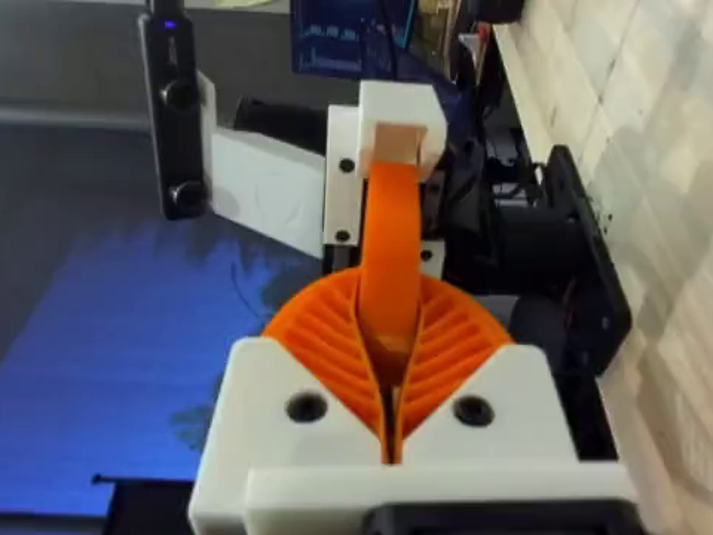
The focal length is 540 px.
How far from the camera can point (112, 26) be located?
7.577 ft

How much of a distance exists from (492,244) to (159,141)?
23.5 centimetres

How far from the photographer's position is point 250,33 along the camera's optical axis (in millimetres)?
2413

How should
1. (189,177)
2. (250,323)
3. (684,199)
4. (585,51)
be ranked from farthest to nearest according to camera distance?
(250,323)
(585,51)
(189,177)
(684,199)

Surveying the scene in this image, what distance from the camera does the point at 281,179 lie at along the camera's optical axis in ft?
1.038

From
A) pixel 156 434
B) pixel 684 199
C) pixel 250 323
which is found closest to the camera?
pixel 684 199

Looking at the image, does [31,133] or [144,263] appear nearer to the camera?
[144,263]

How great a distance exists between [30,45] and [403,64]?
2.228m

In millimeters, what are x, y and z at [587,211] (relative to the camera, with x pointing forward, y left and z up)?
(403, -174, 42)

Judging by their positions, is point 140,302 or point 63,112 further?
point 63,112

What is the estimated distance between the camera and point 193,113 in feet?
1.069

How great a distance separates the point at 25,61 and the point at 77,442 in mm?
1668

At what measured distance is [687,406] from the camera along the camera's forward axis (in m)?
0.277

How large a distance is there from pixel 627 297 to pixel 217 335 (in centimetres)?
192.9

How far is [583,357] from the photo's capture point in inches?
15.32

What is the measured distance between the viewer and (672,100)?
1.004ft

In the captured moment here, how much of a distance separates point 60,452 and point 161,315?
56.9cm

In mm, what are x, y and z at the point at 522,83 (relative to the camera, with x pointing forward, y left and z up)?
(618, -191, 212)

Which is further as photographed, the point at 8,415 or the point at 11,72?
the point at 11,72

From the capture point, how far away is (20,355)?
80.77 inches

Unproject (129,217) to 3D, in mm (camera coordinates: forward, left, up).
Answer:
(2358, 970, 214)

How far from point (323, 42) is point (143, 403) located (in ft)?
4.547

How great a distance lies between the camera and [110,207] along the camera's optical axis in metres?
2.380
